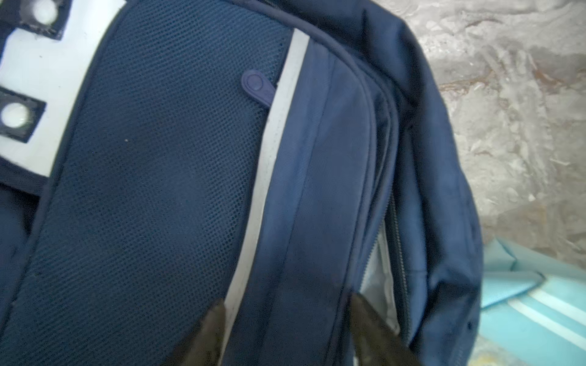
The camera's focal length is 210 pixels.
Measured in the wrist cam image, the bag at (255, 174)'s vertical distance from the end effector's aim line is 0.048 metres up.
Looking down the gripper's axis, the fingertips are behind the bag at (255, 174) by 0.031 metres.
Measured left/right from the fingertips, the bag at (255, 174) sits 0.015 metres to the left.
